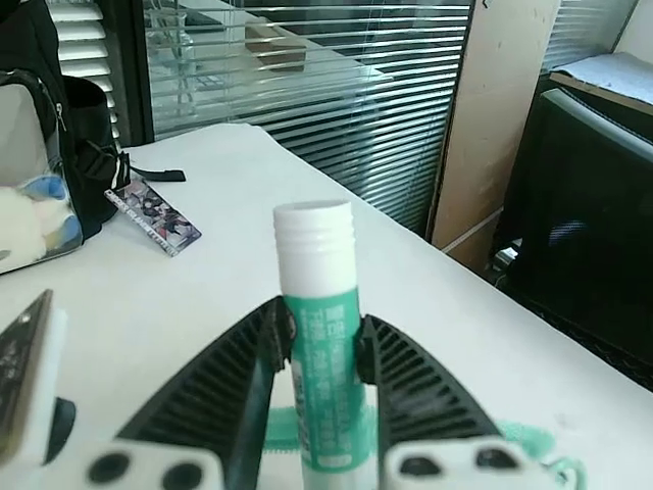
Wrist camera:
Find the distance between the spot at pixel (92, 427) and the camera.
Depth: 0.339m.

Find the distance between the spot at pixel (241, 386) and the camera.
Depth: 0.097m.

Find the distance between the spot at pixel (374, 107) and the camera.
Depth: 1.000m.

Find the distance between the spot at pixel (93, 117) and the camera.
Depth: 0.447m.

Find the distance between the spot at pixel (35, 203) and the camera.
Depth: 0.415m.

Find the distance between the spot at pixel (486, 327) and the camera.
Depth: 0.476m.

